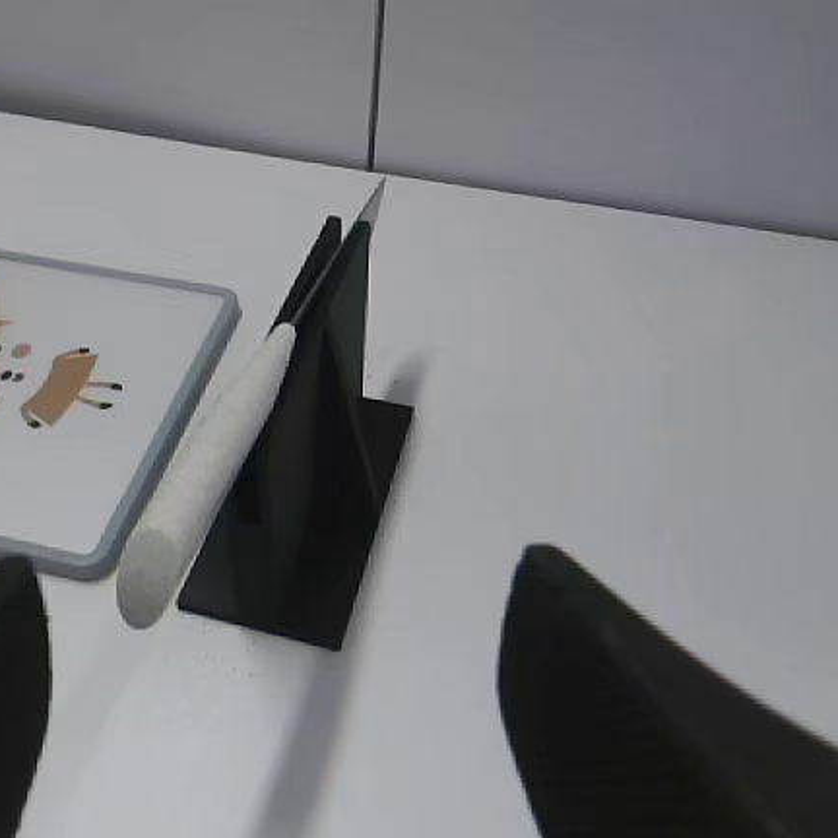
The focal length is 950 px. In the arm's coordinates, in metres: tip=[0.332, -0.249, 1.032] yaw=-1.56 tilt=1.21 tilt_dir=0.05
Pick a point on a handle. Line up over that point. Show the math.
Handle: at (212, 472)
Going straight down, the gripper lands: below the image
Gap right in the image ≈ -0.029 m
Gap up in the image ≈ 0.134 m
Image right, in the arm's axes = (cos(yaw), sin(yaw)) = (cos(-1.56), sin(-1.56)) = (0.011, -1.000)
Image up, in the arm's axes = (-sin(yaw), cos(yaw)) = (1.000, 0.011)
Move = gap right × image right + gap up × image up = -0.029 × (0.011, -1.000) + 0.134 × (1.000, 0.011) = (0.134, 0.030) m
Goal = tip + move = (0.332, -0.249) + (0.134, 0.030) = (0.466, -0.219) m
Distance to move = √(0.134² + 0.030²) = 0.137 m
Lined up before the move (within 0.02 m)? 0.137 ≥ 0.02, so no
